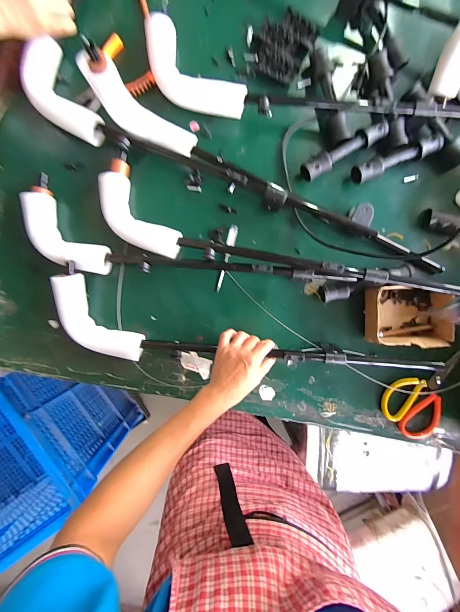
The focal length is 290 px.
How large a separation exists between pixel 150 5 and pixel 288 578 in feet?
2.891

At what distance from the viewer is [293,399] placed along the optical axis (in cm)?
55.2

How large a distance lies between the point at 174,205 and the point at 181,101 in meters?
0.175

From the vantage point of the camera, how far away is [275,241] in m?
0.551

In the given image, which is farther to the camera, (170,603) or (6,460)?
(6,460)

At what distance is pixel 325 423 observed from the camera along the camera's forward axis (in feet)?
1.797

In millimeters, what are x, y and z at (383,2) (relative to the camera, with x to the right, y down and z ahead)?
(272, -538, 512)

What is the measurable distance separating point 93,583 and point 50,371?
1.201 ft

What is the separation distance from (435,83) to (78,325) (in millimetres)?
769

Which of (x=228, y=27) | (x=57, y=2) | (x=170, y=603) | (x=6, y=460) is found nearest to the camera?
(x=170, y=603)

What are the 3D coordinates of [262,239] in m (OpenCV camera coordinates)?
(0.062, -0.126, 0.549)

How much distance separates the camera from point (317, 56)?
1.700ft

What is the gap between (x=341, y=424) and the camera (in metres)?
0.553

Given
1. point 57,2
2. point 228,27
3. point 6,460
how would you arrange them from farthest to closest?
point 6,460
point 228,27
point 57,2

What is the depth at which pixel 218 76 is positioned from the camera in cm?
53.6

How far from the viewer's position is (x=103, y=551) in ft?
1.061

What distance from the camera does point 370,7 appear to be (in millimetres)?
524

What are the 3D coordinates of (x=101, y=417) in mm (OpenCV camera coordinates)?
(-415, 360, 934)

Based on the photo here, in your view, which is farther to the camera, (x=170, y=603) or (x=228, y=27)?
(x=228, y=27)

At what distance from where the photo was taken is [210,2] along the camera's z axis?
0.533 meters

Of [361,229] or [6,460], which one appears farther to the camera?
[6,460]

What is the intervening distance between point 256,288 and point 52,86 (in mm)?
514

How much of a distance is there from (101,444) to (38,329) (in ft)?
1.586
